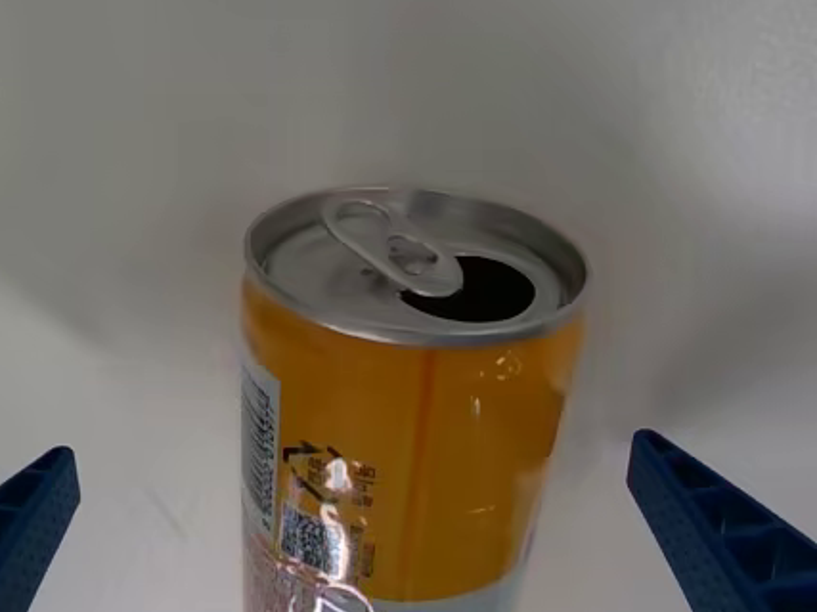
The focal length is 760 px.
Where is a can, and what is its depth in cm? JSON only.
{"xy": [395, 530], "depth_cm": 10.6}
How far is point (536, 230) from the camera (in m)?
0.135
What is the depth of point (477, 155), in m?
0.135
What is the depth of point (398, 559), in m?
0.108
